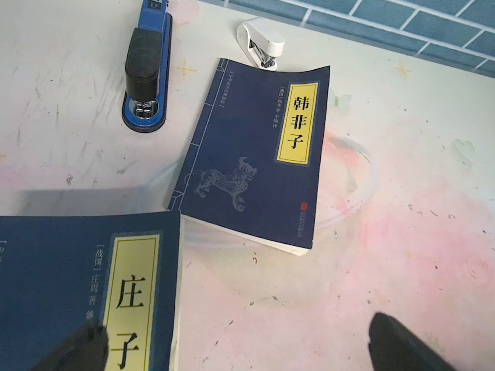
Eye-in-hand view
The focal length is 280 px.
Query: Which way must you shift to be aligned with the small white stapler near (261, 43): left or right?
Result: right
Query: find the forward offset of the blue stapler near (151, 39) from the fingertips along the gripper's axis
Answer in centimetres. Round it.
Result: 20 centimetres
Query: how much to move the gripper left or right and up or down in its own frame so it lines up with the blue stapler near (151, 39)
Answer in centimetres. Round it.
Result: 8 centimetres to the left / 7 centimetres up
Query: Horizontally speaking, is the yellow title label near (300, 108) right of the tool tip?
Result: yes
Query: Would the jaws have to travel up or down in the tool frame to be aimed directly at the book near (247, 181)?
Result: down
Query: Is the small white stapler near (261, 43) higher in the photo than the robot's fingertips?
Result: yes
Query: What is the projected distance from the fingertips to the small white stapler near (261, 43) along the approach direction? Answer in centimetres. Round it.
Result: 28 centimetres
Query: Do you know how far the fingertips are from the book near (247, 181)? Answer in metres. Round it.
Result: 0.17 metres
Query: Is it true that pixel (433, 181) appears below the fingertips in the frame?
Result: no
